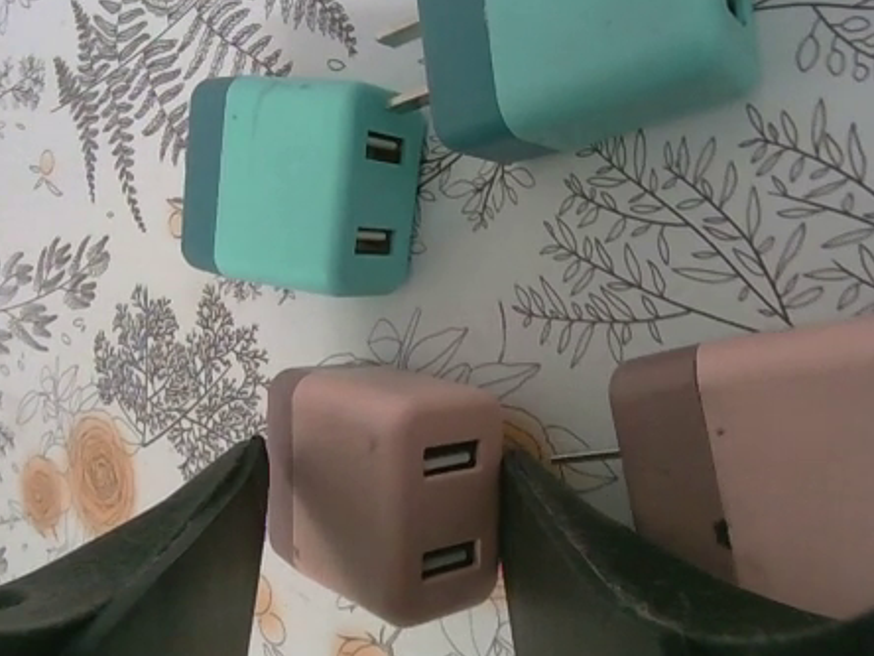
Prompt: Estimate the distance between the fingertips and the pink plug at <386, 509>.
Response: 1.0in

